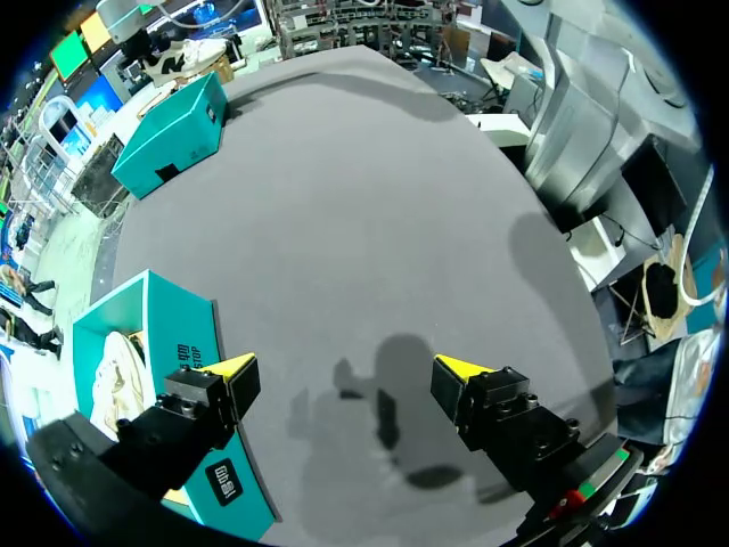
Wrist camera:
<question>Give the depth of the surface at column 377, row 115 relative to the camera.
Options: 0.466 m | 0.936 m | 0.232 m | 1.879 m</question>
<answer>0.466 m</answer>
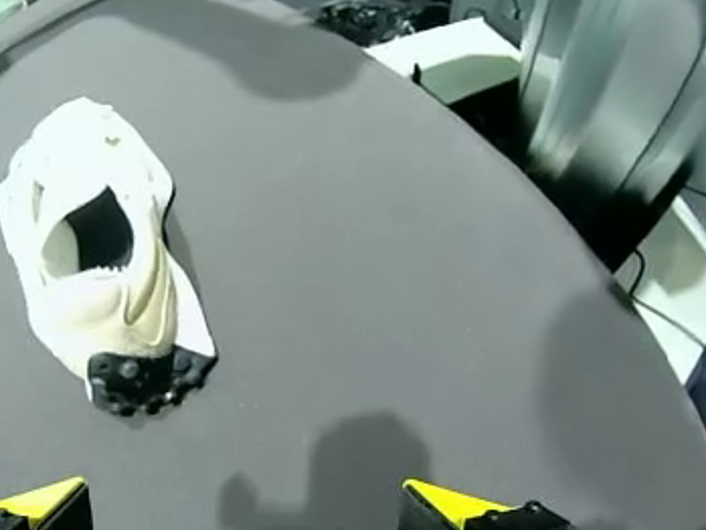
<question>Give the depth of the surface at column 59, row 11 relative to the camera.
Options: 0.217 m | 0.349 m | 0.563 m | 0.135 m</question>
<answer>0.563 m</answer>
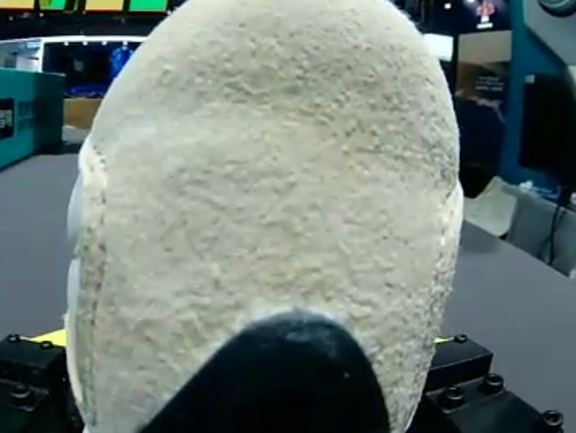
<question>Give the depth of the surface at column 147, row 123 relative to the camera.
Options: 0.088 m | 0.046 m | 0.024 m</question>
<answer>0.046 m</answer>
